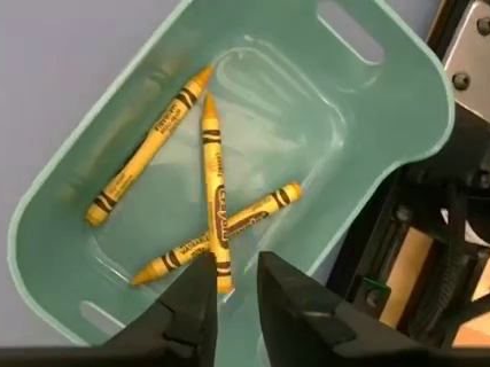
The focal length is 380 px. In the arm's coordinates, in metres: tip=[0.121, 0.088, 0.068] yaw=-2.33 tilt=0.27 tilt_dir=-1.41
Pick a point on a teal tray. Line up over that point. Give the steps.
Teal tray: pixel (186, 172)
Where the gripper would land: (207, 224)
Offset right in the image ≈ -0.008 m
Offset up in the image ≈ 0.023 m
Image right, in the arm's axes = (cos(yaw), sin(yaw)) = (cos(-2.33), sin(-2.33)) = (-0.688, -0.725)
Image up, in the arm's axes = (-sin(yaw), cos(yaw)) = (0.725, -0.688)
Move = offset right × image right + offset up × image up = -0.008 × (-0.688, -0.725) + 0.023 × (0.725, -0.688) = (0.022, -0.010) m
Goal = tip + move = (0.121, 0.088) + (0.022, -0.010) = (0.143, 0.078) m
Length of the move = √(0.022² + (-0.010)²) = 0.024 m
Lined up before the move (within 0.02 m)? 0.024 ≥ 0.02, so no
